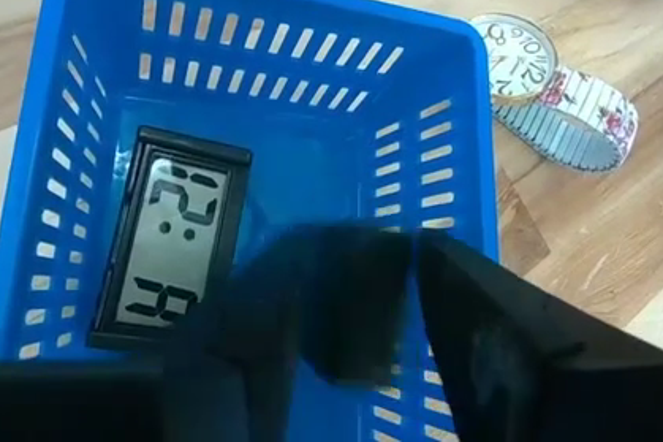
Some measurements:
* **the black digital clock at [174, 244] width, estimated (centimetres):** 3.2
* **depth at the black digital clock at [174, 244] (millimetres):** 141
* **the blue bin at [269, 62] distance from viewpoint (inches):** 6.0
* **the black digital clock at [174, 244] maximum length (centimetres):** 5.5
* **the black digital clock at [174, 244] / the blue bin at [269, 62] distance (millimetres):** 59
